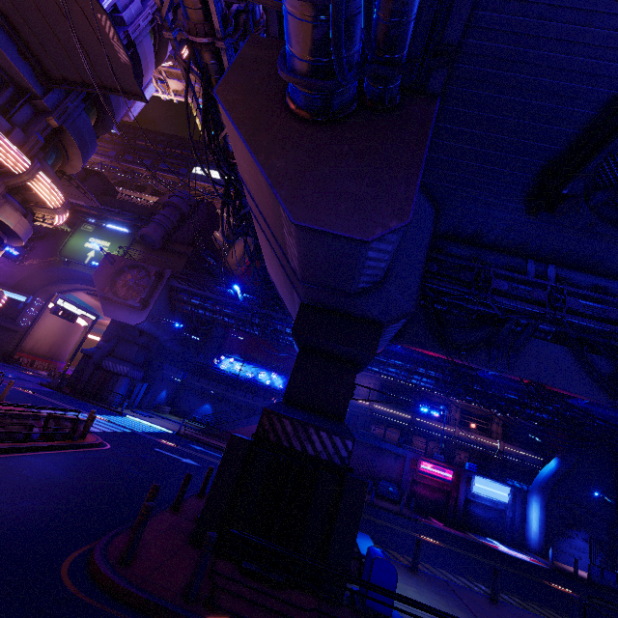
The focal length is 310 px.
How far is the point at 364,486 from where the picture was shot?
822 centimetres

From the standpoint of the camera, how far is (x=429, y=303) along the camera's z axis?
1392 centimetres

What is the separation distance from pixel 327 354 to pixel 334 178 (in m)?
5.79

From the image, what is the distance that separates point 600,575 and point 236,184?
1419 inches

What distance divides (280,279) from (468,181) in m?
8.12

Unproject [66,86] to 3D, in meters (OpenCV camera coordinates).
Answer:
(-9.25, -8.47, 11.77)

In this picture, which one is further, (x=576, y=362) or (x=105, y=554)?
(x=576, y=362)

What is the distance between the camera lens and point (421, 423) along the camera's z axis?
3634 centimetres

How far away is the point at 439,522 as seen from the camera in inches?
1050

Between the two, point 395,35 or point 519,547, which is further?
point 519,547

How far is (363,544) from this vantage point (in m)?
9.91

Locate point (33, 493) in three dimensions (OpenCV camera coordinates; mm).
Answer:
(-7186, 4820, 8055)

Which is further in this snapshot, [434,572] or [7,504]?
[434,572]

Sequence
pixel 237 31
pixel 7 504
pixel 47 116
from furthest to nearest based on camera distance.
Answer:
1. pixel 47 116
2. pixel 237 31
3. pixel 7 504

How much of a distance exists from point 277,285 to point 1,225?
451 inches

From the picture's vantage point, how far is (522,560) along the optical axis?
73.1 feet

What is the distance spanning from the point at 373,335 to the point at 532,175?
7.08m

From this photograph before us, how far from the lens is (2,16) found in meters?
10.1

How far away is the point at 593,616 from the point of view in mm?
14258

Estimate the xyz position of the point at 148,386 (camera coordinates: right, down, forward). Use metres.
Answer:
(-17.43, 8.43, 33.50)

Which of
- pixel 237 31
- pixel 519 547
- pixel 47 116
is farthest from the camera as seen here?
pixel 519 547

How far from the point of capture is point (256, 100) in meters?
8.20

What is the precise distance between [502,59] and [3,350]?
51.0m
